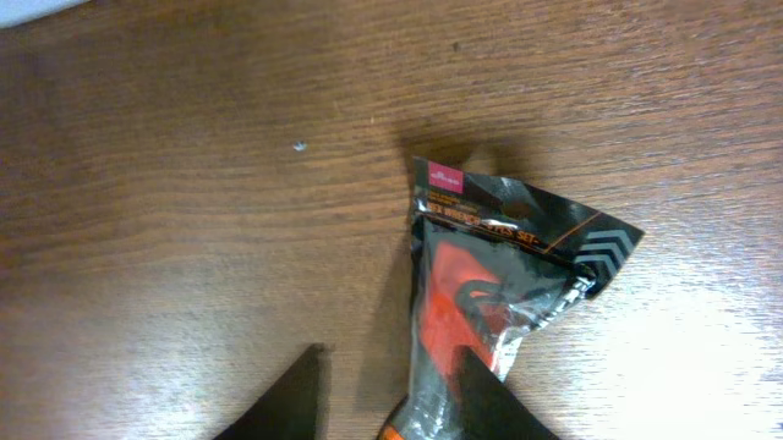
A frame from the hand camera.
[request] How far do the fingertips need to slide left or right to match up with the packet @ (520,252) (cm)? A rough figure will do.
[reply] 5 centimeters right
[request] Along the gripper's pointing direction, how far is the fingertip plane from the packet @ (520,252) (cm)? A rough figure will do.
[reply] 5 centimeters
